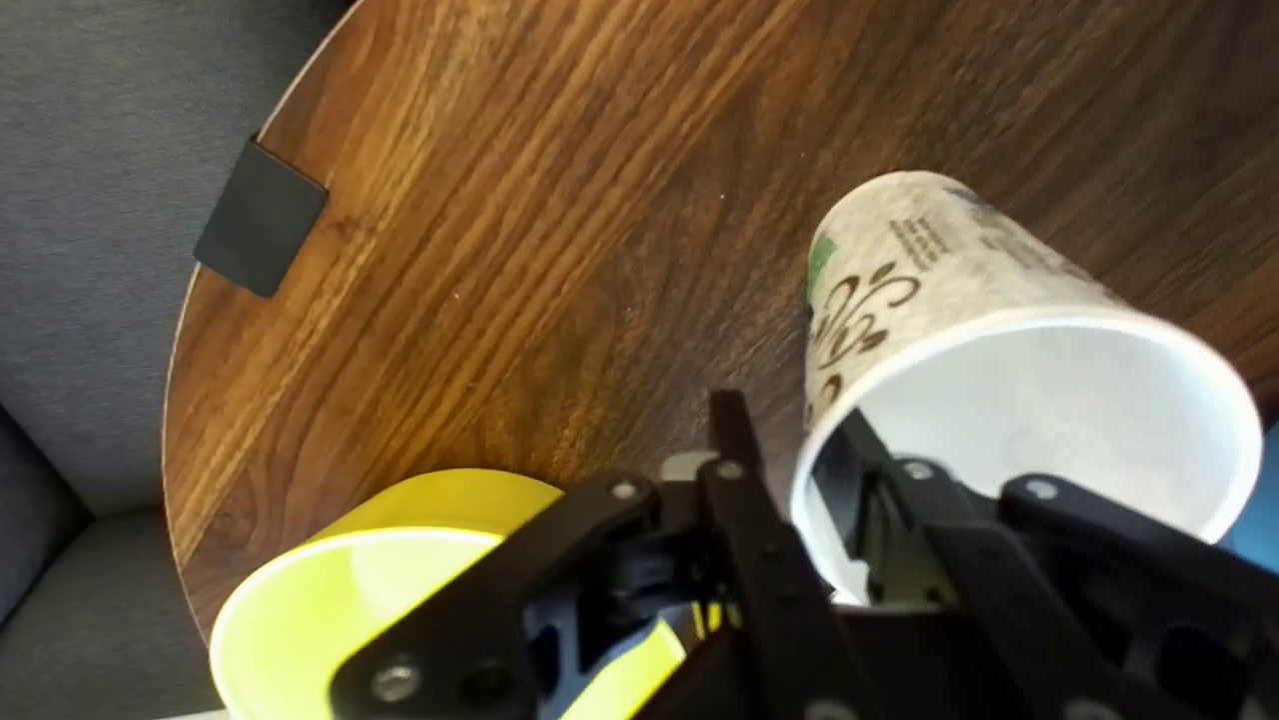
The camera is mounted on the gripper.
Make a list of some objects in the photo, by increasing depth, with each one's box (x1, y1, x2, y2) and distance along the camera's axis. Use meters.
- black square piece: [194, 138, 328, 298], 0.243 m
- yellow cup: [210, 469, 684, 720], 0.291 m
- gray sofa: [0, 0, 344, 720], 0.897 m

